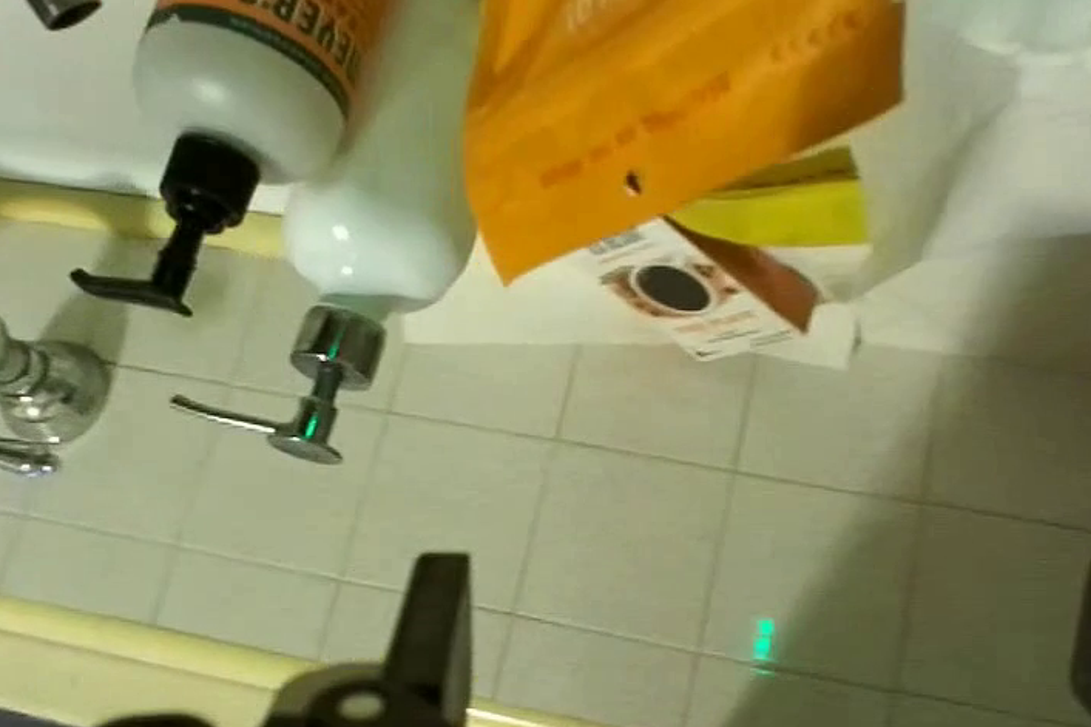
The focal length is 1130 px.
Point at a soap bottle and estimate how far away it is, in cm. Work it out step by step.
Location: (253, 53)
Edges: (135, 63), (341, 137)
Span in pixels = sqrt((341 - 135)^2 + (137 - 63)^2) = 219 px
Actual span ≈ 6.6 cm
Distance = focal length * actual span / span in pixels = 1130 * 6.6 / 219 = 34.1 cm
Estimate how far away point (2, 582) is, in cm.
71.4
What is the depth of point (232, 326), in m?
0.74
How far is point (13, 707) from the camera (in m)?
0.74
